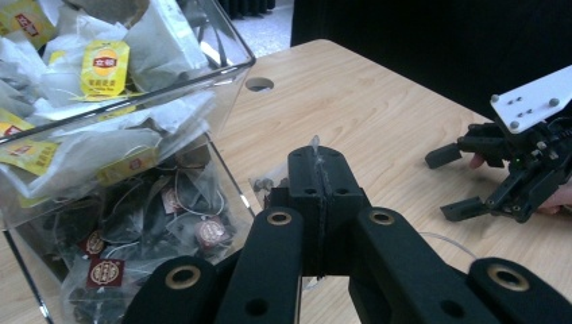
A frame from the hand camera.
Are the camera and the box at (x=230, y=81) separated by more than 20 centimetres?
no
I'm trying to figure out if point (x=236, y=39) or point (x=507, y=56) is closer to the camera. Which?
point (x=236, y=39)
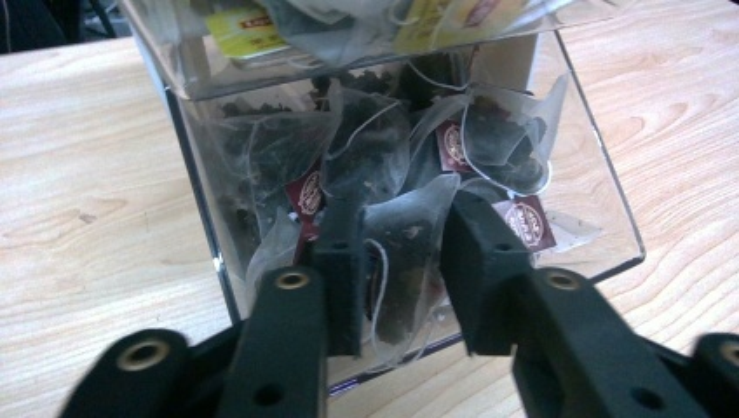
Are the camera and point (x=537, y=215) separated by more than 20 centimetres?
no
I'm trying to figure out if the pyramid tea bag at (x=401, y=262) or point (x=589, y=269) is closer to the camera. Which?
the pyramid tea bag at (x=401, y=262)
